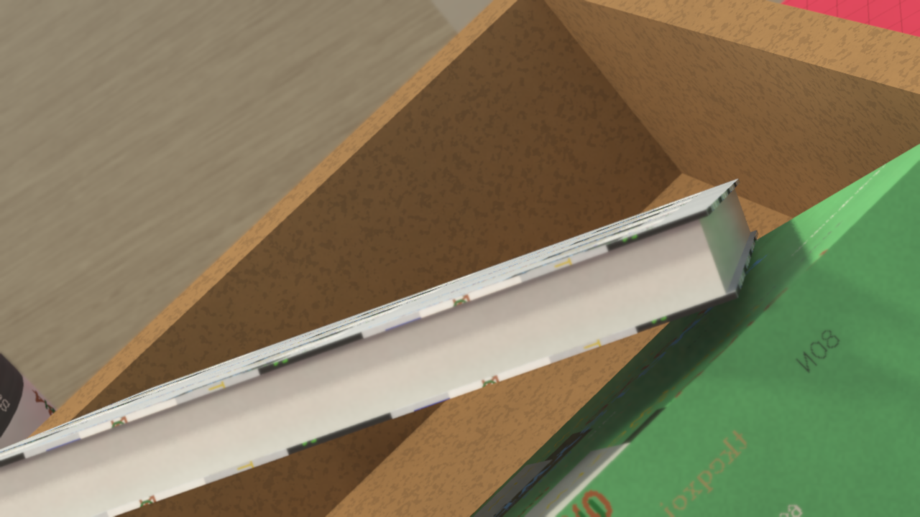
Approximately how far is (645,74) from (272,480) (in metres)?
0.151

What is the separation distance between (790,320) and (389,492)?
0.329 metres

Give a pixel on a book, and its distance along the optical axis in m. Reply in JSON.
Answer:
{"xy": [386, 361], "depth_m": 0.363}

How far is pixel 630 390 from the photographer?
1.465 feet

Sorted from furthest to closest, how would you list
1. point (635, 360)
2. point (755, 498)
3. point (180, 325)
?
point (180, 325) > point (635, 360) > point (755, 498)

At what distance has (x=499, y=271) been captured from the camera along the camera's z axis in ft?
1.499

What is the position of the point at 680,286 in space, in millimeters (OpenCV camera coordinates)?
(32, 4, 357)

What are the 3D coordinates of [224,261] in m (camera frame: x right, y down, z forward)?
(-0.064, 0.001, 0.674)

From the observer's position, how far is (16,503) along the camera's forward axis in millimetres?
372

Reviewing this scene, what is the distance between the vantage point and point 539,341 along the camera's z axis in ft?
1.182

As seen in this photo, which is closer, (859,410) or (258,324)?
(859,410)

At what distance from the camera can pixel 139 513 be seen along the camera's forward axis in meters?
0.672

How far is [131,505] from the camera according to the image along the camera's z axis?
368 mm

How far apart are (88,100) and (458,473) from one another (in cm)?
388.1

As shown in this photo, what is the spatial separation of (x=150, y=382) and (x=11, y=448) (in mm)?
226

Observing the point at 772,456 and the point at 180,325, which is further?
the point at 180,325

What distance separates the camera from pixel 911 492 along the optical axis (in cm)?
36.0

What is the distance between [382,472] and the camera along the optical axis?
0.690 meters
